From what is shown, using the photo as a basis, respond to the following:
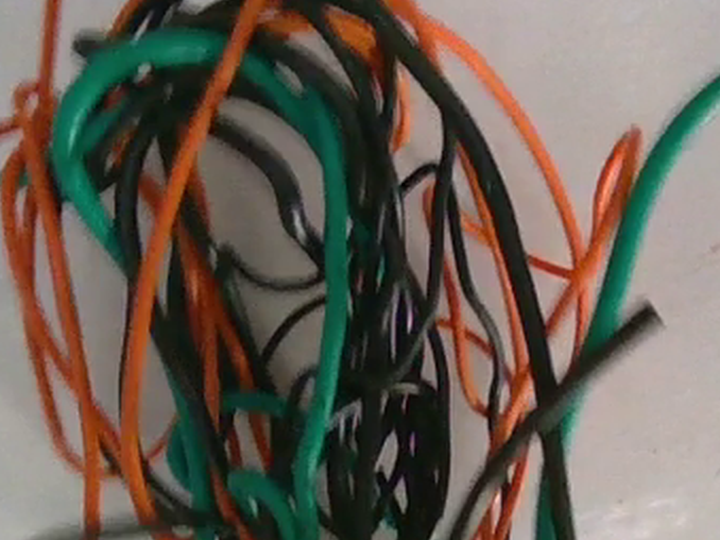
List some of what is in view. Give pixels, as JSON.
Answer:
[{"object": "cables", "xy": [319, 345]}]

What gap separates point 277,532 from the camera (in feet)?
0.418

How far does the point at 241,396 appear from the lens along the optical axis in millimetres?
131

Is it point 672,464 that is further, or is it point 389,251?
point 672,464

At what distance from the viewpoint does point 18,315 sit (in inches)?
5.52

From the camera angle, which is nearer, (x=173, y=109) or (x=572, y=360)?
(x=173, y=109)

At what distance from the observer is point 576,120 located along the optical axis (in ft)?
0.490

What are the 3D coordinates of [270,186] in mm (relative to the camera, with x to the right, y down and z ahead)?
(-14, -13, 138)

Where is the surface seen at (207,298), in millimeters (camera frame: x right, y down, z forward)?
(-23, 4, 129)

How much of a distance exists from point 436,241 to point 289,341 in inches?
1.24

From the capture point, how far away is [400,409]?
13.0cm

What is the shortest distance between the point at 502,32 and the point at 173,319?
0.074m

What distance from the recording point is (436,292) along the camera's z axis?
0.425ft

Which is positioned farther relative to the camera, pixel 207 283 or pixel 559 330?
pixel 559 330

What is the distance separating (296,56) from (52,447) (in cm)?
7.8

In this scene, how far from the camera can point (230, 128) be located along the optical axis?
13.3 centimetres

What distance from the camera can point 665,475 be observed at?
0.513ft
